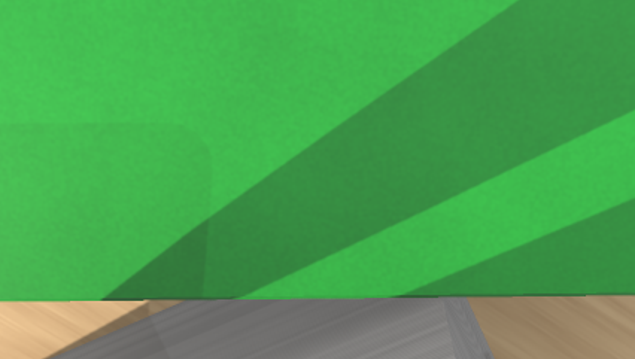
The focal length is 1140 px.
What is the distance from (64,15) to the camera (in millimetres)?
143

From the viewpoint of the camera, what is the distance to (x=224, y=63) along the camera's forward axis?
144mm

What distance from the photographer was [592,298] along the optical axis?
20.1 centimetres

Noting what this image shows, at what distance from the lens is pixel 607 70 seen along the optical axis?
14.4 centimetres

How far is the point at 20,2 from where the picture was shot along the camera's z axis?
0.467ft
